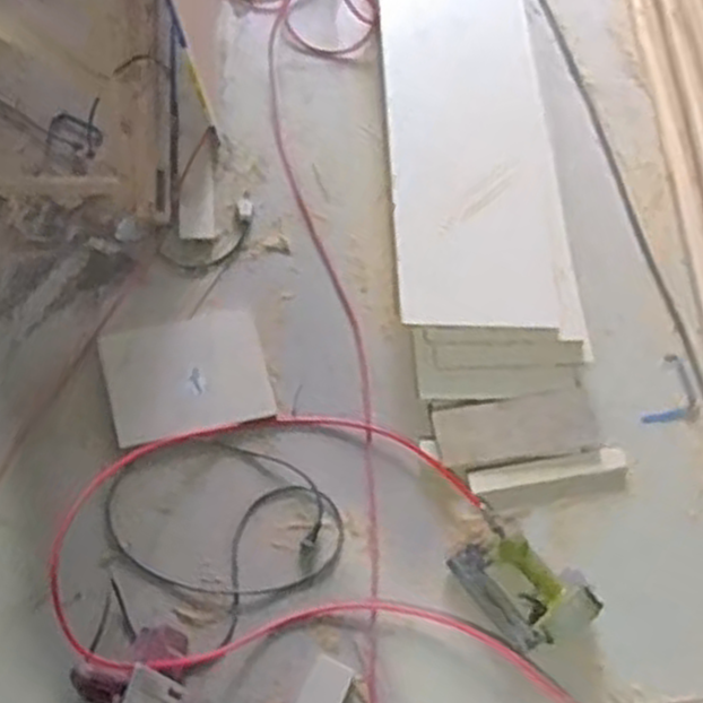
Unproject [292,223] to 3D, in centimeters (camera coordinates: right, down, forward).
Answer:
(-13.0, -26.2, 187.6)

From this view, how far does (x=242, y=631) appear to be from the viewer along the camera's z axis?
4.724ft

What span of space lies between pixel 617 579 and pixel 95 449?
0.985 metres

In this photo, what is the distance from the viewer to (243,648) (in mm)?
1422

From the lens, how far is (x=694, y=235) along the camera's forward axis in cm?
203.6

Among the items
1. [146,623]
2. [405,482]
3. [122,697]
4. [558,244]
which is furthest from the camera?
[558,244]

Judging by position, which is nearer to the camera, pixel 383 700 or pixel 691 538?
pixel 383 700

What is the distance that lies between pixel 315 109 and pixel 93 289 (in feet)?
2.197

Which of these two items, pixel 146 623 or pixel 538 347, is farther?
pixel 538 347

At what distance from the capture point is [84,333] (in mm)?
1694

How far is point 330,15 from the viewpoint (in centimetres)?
216.4

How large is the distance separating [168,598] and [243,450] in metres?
0.314

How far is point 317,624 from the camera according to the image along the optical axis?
1463 mm

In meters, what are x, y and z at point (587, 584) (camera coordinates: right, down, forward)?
(0.423, 0.427, 1.596)

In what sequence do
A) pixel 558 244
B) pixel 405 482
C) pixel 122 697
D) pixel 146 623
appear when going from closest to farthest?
pixel 122 697 < pixel 146 623 < pixel 405 482 < pixel 558 244

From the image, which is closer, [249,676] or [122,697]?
[122,697]

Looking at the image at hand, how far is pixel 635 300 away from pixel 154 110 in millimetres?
1103

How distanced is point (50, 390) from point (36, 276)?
0.868 feet

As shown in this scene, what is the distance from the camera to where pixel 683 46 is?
7.077ft

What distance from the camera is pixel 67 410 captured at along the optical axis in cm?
157.5

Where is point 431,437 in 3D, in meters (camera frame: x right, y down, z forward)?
(0.146, 0.167, 1.663)

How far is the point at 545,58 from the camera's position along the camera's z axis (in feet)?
7.494

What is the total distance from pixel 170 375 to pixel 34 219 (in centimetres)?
46.8
